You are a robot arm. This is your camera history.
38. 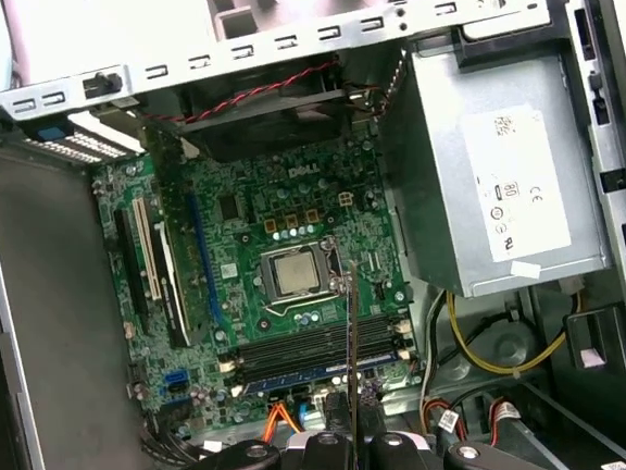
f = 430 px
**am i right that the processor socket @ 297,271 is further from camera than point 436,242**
yes

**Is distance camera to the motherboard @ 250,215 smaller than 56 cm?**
yes

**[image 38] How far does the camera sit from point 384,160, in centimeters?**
37.3

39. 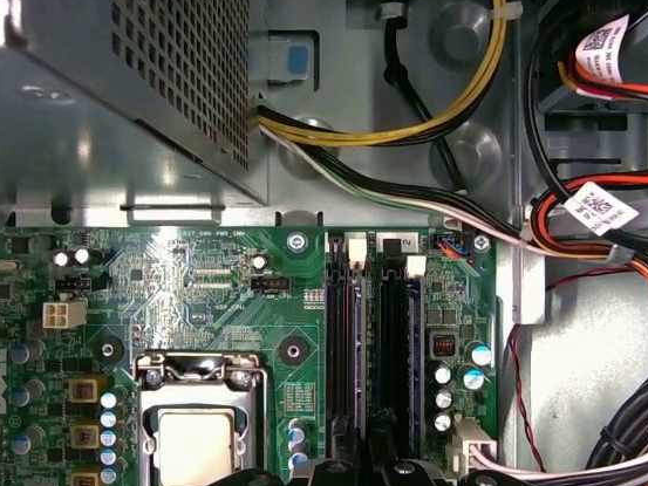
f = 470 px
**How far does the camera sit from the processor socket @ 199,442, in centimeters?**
17.8

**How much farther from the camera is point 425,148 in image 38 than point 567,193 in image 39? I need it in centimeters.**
11.8

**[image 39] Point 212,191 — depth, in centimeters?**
15.0

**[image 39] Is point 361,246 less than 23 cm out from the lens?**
yes

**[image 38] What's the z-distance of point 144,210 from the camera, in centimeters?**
35.9

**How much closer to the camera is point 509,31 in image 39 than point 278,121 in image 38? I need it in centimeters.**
7.1

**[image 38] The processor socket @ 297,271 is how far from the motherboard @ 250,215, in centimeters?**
6.2

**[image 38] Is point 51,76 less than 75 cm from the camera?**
yes

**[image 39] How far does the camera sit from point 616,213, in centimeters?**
10.8

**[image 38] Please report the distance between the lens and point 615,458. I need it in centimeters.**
23.5

